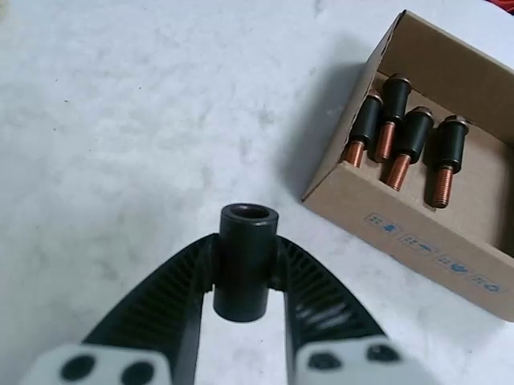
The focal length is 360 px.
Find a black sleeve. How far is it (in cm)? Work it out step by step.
Position in the image: (246, 276)
Endpoints: (220, 260), (275, 266)
Span in the image = √((275 - 220)² + (266 - 260)²) = 55 px
Physical span ≈ 1.9 cm
Distance from the camera = focal length × physical span / span in the image = 360 × 1.9 / 55 = 12.4 cm
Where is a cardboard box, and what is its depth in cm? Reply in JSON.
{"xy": [401, 228], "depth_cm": 18.7}
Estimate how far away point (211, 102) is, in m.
0.25
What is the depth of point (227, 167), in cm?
23.0
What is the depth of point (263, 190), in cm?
22.7
